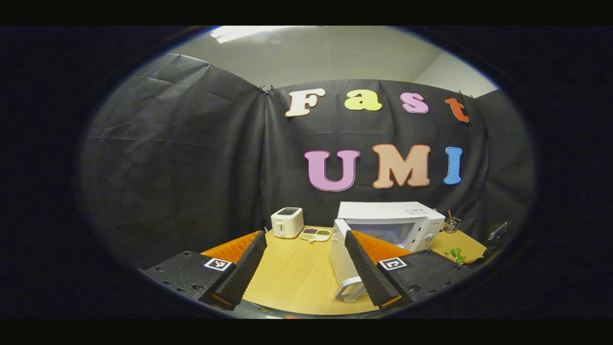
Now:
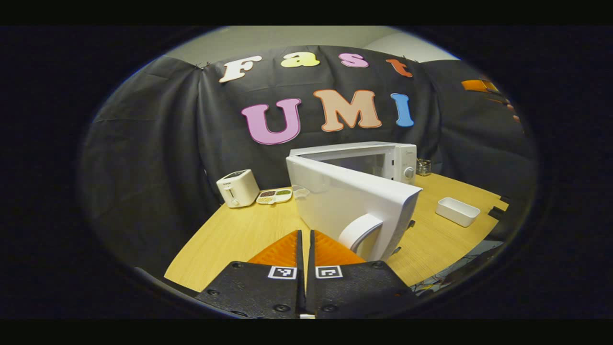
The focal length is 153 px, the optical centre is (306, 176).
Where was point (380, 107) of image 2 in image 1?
[432, 164]
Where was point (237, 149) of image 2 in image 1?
[294, 188]
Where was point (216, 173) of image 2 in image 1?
[270, 205]
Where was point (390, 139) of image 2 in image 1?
[432, 199]
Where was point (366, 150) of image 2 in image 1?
[400, 219]
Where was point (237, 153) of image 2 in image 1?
[293, 191]
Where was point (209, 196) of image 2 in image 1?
[257, 219]
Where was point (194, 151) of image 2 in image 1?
[254, 179]
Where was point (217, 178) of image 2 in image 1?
[271, 211]
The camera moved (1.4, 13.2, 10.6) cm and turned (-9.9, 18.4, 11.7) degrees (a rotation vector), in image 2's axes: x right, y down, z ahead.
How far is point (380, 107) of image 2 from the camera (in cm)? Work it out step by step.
Match in image 1: (432, 164)
Lens distortion: too large to triangulate
Estimated depth: about 73.9 cm
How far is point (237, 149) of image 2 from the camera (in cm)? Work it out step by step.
Match in image 1: (294, 188)
Lens distortion: too large to triangulate
Estimated depth: about 75.2 cm
